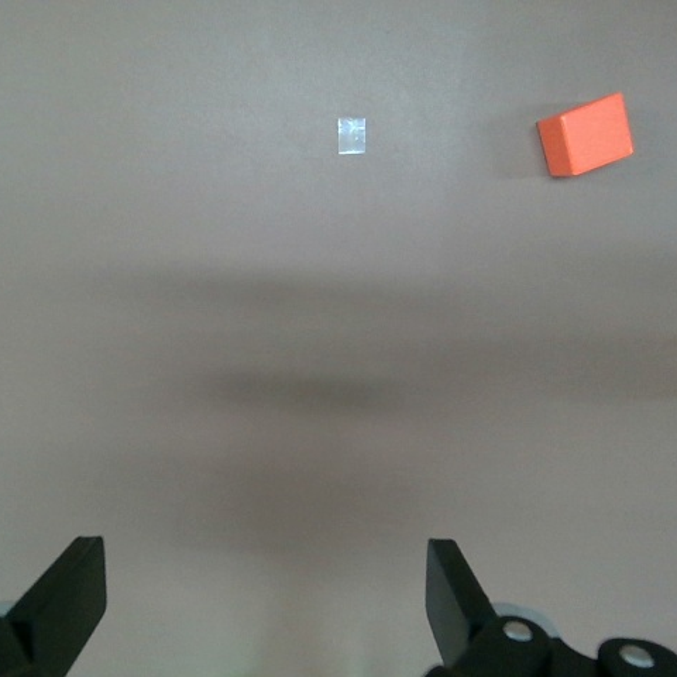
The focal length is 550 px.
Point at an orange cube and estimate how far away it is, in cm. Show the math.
Location: (587, 137)
Endpoints: (577, 108), (597, 166)
Size in pixels = sqrt((597 - 577)^2 + (166 - 108)^2) = 61 px
Real size: about 4.9 cm
Depth = focal length * real size / size in pixels = 550 * 4.9 / 61 = 44.2 cm
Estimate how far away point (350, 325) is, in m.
0.530
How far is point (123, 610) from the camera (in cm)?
63.6
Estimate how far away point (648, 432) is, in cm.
55.0
